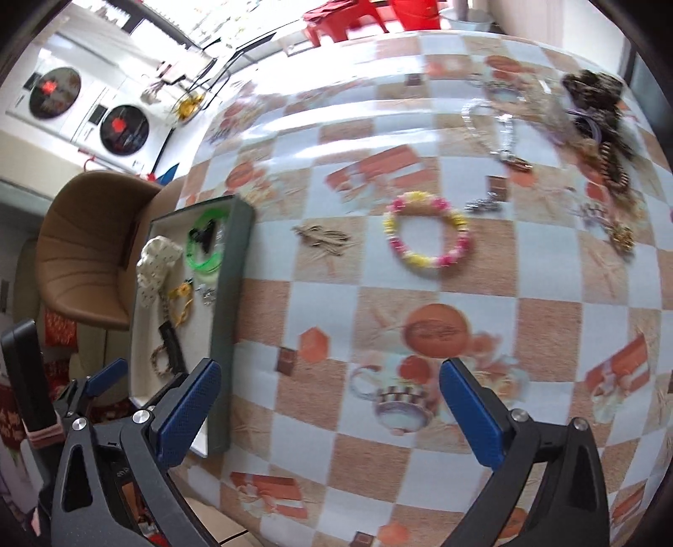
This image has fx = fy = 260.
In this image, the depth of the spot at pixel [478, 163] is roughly 19 centimetres.
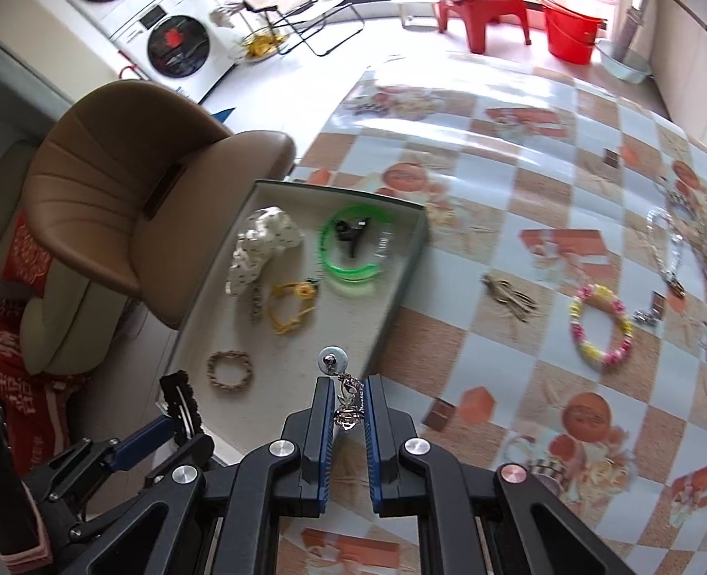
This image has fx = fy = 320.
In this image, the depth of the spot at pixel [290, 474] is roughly 7 centimetres.
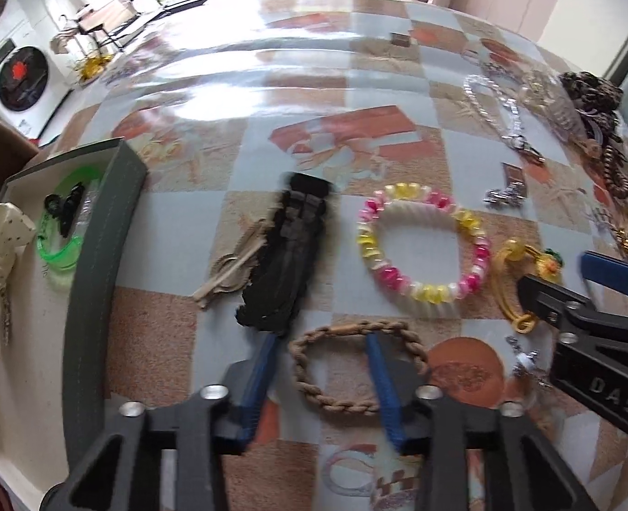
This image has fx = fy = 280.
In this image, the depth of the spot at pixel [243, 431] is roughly 7 centimetres.
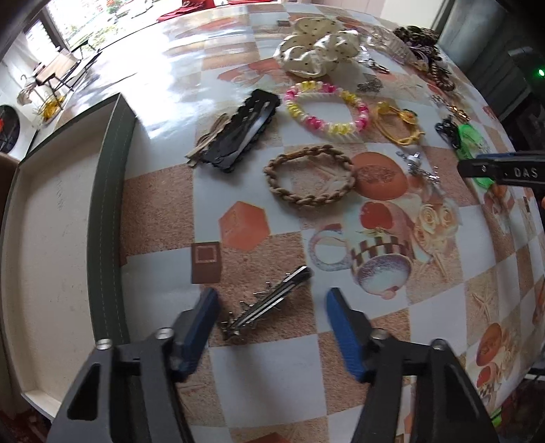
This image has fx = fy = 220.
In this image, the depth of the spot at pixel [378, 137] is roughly 16 centimetres.
